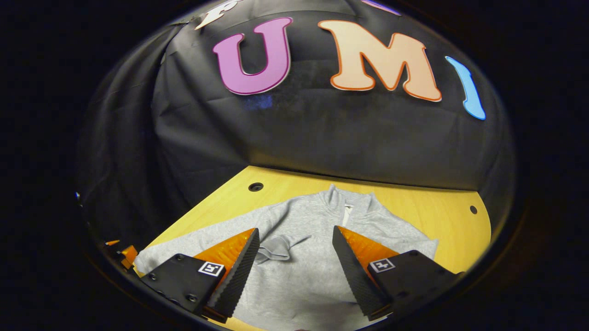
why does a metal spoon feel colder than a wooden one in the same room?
metal conducts heat away from your hand faster than wood does.
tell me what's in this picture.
a two-fingered gripper is reaching over a grey garment on a wooden table, with a black cloth backdrop and colorful letters behind it.
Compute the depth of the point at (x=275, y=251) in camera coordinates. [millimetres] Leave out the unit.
261
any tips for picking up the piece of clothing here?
pinch a fold of the fabric firmly and lift it slowly so it doesn't slip or snag.
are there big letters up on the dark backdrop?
yes, there are large colorful letters on it.
